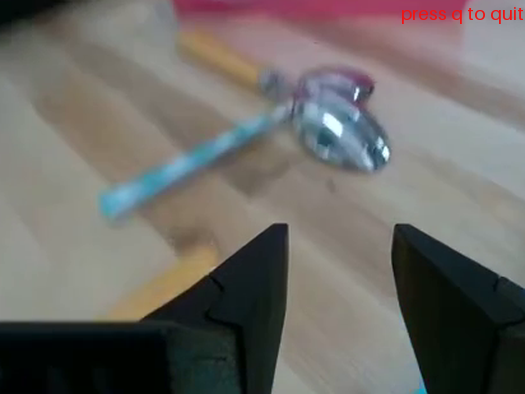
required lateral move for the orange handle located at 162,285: left
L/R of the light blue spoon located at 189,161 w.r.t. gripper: left
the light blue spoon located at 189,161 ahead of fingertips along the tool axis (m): 0.11
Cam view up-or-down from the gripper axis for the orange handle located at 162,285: down
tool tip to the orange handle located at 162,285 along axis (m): 0.05
